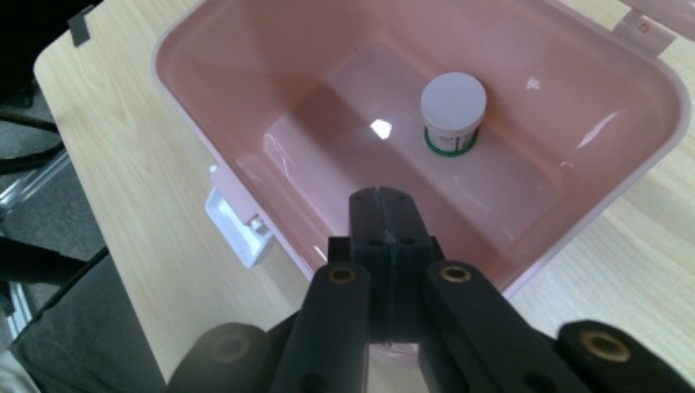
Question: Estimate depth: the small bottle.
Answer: 0.228 m or so.

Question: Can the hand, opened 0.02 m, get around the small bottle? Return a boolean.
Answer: false

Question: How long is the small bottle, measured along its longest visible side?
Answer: close to 0.060 m

